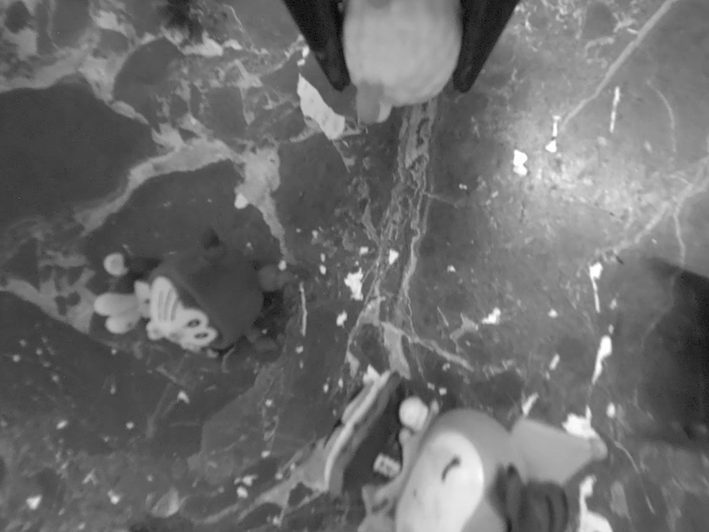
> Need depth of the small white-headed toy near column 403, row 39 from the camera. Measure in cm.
6.5 cm, roughly.
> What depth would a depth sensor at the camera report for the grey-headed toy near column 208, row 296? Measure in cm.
It's 9.4 cm away.
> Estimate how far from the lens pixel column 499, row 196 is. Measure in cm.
The camera is 10.2 cm from pixel column 499, row 196.
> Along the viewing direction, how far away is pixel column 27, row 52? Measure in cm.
Maybe 15.6 cm.
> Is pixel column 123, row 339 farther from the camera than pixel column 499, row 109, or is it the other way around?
Pixel column 123, row 339 is the more distant one.
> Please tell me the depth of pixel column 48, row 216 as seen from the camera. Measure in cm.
14.4 cm.
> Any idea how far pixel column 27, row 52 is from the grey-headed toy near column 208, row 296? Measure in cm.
I'd say 14.4 cm.
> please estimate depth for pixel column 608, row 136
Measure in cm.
It's roughly 9.4 cm from the lens.
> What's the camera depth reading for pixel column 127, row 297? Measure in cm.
Depth: 11.0 cm.
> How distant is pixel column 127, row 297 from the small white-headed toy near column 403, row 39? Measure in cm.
It's about 10.3 cm.
